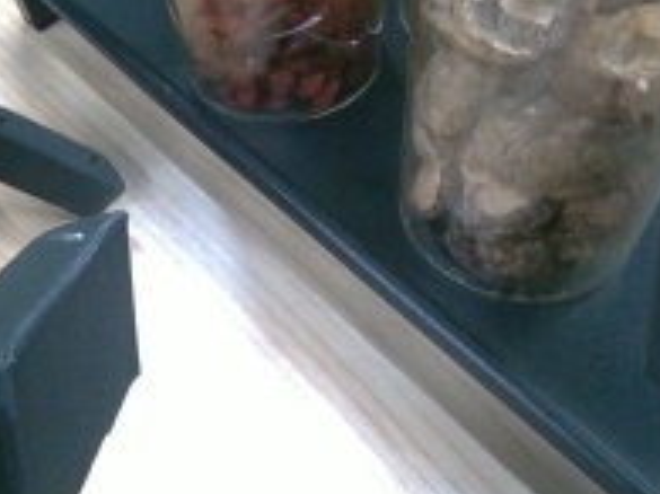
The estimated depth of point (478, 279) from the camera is 0.186 m.
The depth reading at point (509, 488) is 0.177 m.
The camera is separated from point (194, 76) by 0.226 m.
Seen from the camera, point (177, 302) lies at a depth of 0.210 m.
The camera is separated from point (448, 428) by 0.186 m.
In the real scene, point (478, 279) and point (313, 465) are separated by 0.061 m, point to point.
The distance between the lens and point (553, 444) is 0.167 m.
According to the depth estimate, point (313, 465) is 0.183 m from the camera.
